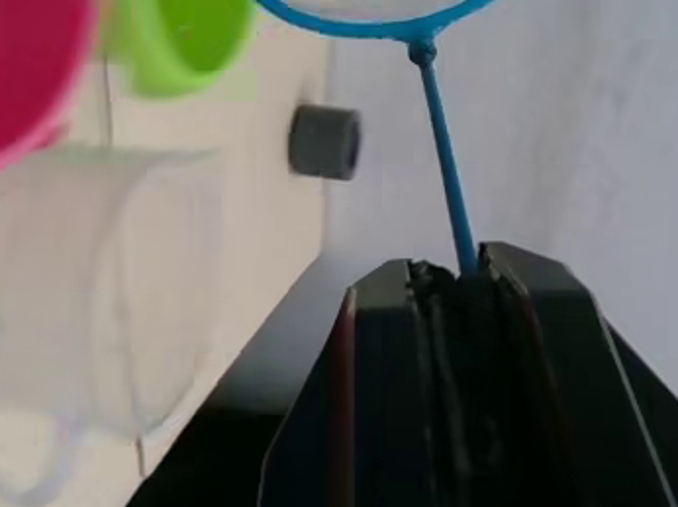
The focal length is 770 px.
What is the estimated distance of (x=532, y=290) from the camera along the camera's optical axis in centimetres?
7.2

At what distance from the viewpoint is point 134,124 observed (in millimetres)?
368

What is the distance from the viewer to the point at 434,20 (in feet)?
0.574

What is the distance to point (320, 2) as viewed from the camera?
179mm

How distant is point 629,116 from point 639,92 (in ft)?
0.074

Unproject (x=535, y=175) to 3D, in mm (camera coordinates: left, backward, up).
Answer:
(-189, -727, 75)

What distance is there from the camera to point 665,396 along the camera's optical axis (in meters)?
0.064

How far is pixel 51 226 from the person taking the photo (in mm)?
228

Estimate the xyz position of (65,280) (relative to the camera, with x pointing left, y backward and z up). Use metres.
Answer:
(0.080, -0.230, -0.008)

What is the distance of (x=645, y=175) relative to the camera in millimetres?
703

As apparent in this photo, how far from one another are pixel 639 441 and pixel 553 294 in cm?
1.7

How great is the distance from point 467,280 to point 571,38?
0.652 meters

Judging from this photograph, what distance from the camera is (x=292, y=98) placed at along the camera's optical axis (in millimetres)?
617

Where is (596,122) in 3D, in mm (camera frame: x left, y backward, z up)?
(-238, -695, 121)

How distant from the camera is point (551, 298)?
0.071 m
